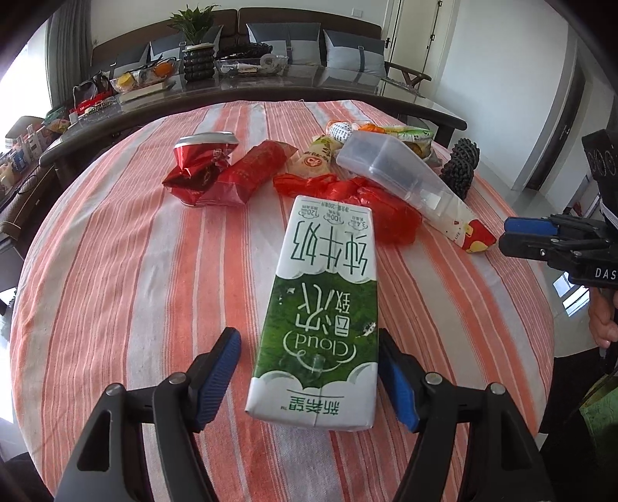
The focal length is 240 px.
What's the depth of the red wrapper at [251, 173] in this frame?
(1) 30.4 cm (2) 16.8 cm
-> (2)
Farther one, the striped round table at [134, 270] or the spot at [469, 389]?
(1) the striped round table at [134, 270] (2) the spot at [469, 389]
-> (1)
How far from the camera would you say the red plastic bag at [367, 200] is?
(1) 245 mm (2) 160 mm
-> (2)
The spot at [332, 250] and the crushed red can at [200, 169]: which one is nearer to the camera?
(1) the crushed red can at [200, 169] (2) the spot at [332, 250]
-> (2)
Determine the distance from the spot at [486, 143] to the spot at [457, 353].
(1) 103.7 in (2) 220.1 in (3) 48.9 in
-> (1)
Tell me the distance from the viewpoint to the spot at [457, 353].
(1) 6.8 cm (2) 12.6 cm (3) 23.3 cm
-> (2)
